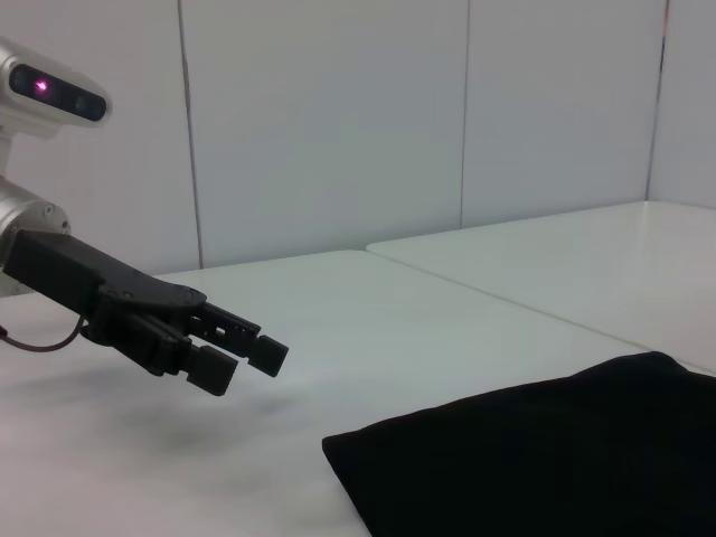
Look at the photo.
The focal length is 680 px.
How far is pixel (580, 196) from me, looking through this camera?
Pixel (580, 196) appears at a camera distance of 1100 millimetres.
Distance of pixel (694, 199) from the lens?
The distance between the lens and pixel (694, 199) is 1114 millimetres.
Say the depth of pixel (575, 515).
In camera coordinates, pixel (575, 515) has a depth of 321 millimetres.
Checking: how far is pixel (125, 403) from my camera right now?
The scene depth at pixel (125, 403) is 451 millimetres.
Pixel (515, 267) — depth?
As far as I can tell, pixel (515, 267) is 767 millimetres from the camera.
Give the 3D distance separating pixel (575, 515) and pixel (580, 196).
Going straight from pixel (575, 515) to pixel (580, 196) covers 850 millimetres.
